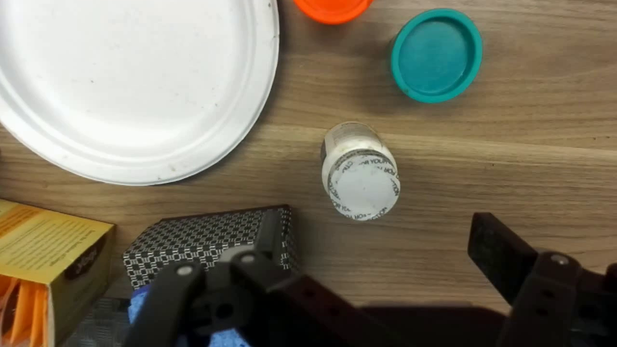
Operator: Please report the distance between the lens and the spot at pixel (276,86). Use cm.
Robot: 26.0 centimeters or so.
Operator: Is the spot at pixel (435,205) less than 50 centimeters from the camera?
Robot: Yep.
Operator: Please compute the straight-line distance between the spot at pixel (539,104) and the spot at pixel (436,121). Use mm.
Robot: Close to 74 millimeters.
